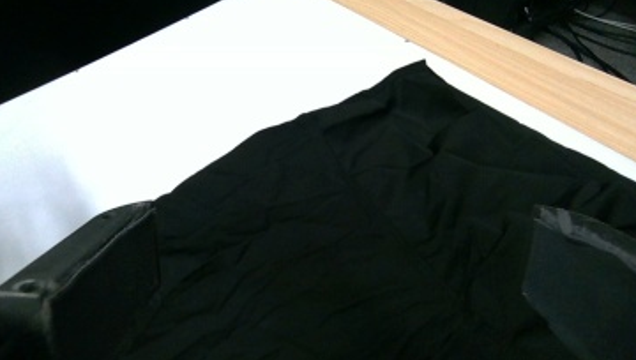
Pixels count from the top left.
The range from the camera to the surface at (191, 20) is 41 centimetres.
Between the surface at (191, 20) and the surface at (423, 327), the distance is 38 centimetres.
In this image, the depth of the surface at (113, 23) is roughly 47 centimetres.
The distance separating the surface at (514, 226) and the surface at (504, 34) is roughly 23 centimetres.
